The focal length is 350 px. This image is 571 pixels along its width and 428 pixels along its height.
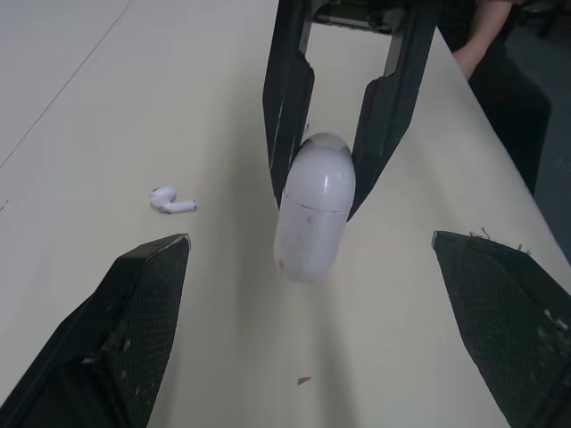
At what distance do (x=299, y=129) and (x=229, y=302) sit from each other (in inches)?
4.37

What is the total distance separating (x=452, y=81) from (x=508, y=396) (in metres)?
0.360

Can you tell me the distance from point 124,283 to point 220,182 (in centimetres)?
17.7

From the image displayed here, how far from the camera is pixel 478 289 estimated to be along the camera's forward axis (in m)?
0.078

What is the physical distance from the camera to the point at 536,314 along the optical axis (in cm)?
6.2

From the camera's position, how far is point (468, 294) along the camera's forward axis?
8.2 cm

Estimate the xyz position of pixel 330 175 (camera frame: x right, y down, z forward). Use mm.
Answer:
(13, -12, 99)

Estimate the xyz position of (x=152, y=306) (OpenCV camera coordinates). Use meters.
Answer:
(-0.028, 0.019, 0.073)

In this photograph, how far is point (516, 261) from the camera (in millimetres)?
73

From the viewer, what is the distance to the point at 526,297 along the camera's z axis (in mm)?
64

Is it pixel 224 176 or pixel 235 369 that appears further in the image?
pixel 224 176

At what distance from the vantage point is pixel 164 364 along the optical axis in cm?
7.9

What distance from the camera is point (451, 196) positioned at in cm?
24.4

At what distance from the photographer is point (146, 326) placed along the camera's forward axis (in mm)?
70

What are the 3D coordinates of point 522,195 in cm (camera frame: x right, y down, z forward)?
(17.1, -1.5, 24.9)

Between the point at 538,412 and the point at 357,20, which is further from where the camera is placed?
the point at 357,20

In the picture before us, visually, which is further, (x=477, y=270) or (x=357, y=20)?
(x=357, y=20)

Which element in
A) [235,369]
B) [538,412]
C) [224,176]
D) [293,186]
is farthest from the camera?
[224,176]

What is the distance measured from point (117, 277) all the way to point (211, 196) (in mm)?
166

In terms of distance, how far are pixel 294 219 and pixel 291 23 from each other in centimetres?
6.3

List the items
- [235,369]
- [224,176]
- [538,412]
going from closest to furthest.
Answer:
[538,412] < [235,369] < [224,176]

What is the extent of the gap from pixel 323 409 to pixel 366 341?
39 millimetres

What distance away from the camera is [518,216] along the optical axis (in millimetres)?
237
